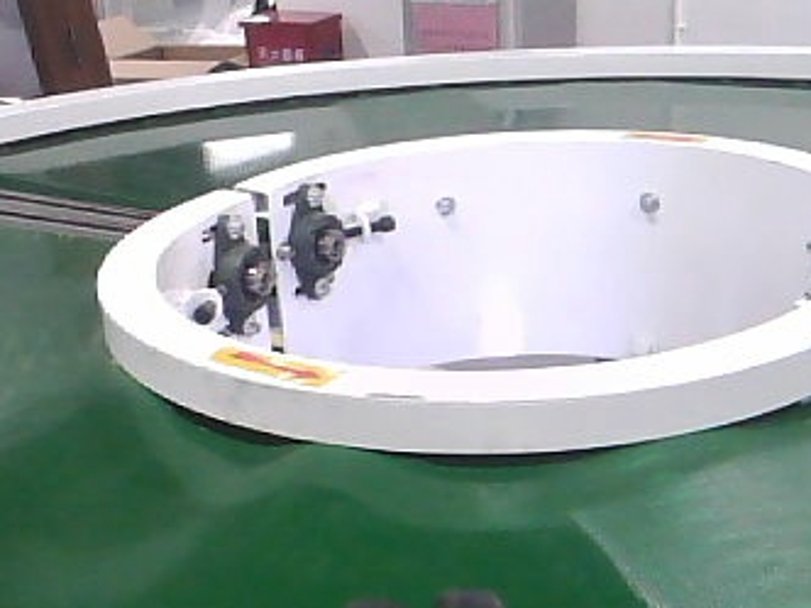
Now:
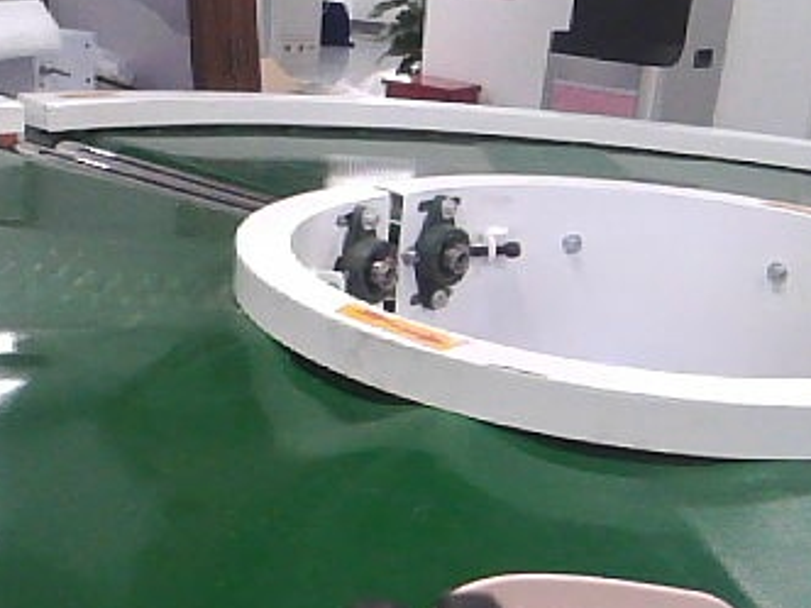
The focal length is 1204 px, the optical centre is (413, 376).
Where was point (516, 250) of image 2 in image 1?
[391, 223]
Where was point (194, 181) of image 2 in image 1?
[51, 204]
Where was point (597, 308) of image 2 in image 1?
[480, 266]
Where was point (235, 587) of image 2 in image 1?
out of view
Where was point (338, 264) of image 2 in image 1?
[211, 280]
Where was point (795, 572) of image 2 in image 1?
[689, 564]
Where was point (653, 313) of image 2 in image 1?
[536, 262]
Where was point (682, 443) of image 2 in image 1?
[569, 438]
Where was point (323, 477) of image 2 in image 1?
[219, 546]
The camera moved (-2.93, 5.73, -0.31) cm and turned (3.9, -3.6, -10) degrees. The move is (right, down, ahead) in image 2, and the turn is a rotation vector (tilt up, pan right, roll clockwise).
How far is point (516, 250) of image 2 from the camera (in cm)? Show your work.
Same point in image 1: (391, 223)
Lens distortion: small
Corrected for the turn = (391, 223) rotated by (-3.9, 3.6, 10) degrees = (486, 310)
Shift in y = 310 - 250 = 60 px
Pixels from centre = 310 - 376 = -66 px
Depth = (focal length * move down - pixels from centre * move ahead) / shift = (1204 * 5.73 - (-66) * (-0.31)) / 60 = (6898.92 - 20.46) / 60 = 6878.46 / 60 = 114.6 cm
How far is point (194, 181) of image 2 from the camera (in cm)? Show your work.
Same point in image 1: (51, 204)
Lens distortion: small
Corrected for the turn = (51, 204) rotated by (-3.9, 3.6, 10) degrees = (162, 237)
Shift in y = 237 - 181 = 56 px
Pixels from centre = 237 - 376 = -139 px
Depth = (focal length * move down - pixels from centre * move ahead) / shift = (1204 * 5.73 - (-139) * (-0.31)) / 56 = (6898.92 - 43.09) / 56 = 6855.83 / 56 = 122.4 cm
